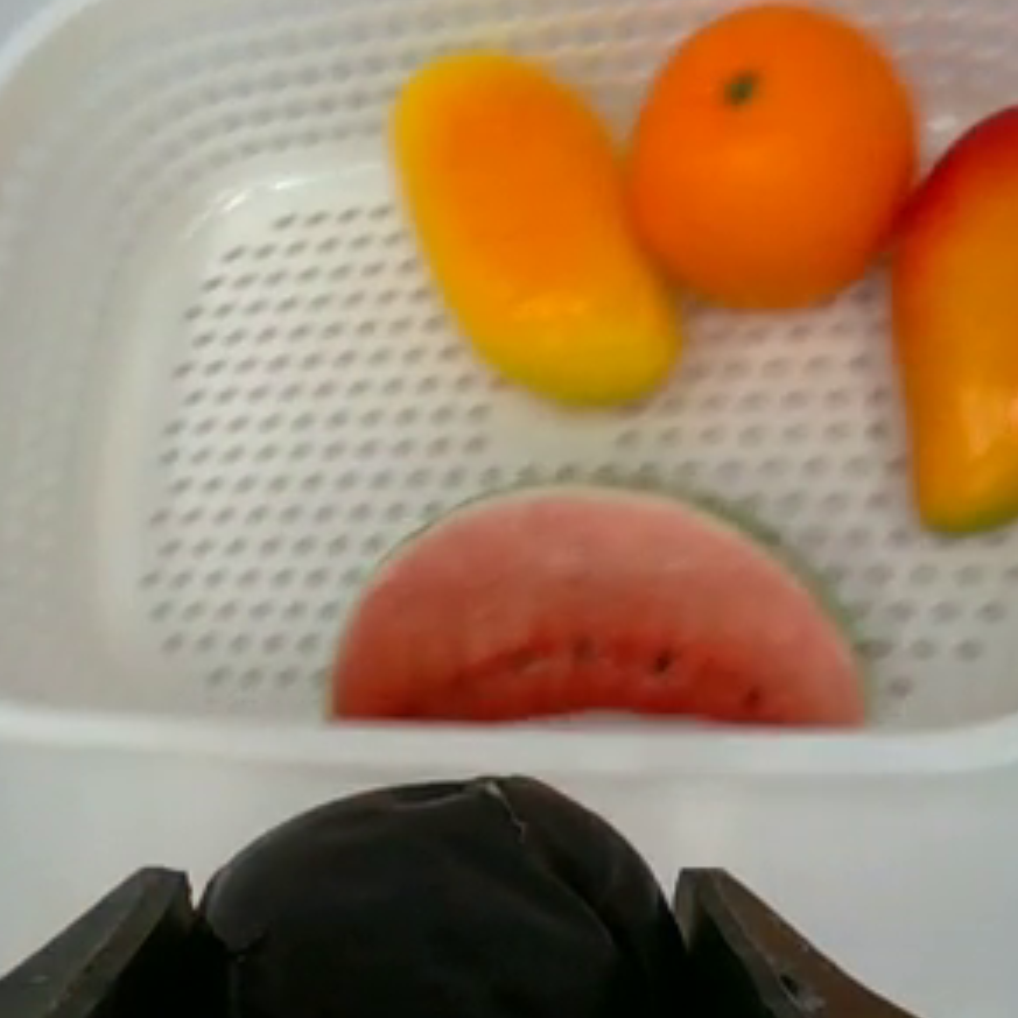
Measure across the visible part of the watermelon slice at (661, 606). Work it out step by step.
Actual span: about 12.6 cm
Opposite edges: (363, 601), (831, 609)
Span in the image = sqrt((831 - 363)^2 + (609 - 601)^2) = 468 px
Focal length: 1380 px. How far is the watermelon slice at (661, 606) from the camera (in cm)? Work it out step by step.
Distance from the camera = focal length * actual span / span in the image = 1380 * 12.6 / 468 = 37.2 cm
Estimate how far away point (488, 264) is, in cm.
37.9
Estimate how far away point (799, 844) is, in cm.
36.6
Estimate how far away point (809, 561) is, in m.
0.380
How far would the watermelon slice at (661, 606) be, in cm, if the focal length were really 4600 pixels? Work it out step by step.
Distance from the camera = focal length * actual span / span in the image = 4600 * 12.6 / 468 = 123.8 cm
